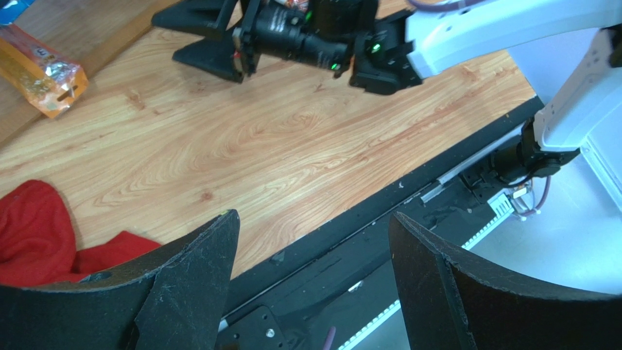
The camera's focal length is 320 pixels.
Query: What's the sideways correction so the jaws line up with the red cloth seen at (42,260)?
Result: Left 29.1 cm.
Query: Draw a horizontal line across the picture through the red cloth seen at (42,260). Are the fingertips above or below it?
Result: Above.
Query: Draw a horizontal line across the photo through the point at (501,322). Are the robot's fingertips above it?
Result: Yes.
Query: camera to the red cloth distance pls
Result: About 33.2 cm.
